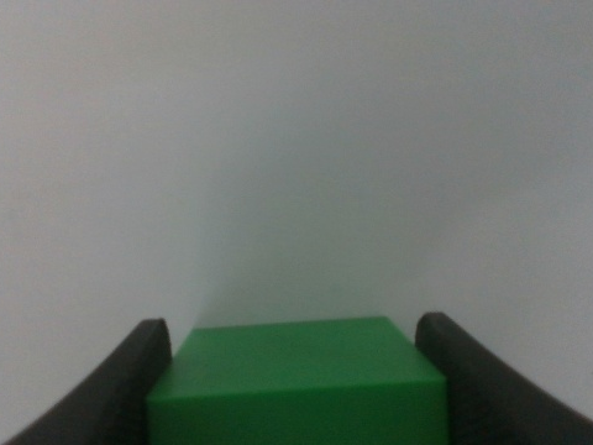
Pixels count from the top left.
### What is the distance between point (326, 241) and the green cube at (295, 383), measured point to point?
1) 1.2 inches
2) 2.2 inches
2) 2.2 inches

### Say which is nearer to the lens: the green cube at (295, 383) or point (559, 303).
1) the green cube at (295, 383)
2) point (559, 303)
1) the green cube at (295, 383)

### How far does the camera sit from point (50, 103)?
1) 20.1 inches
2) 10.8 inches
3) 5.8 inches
3) 5.8 inches

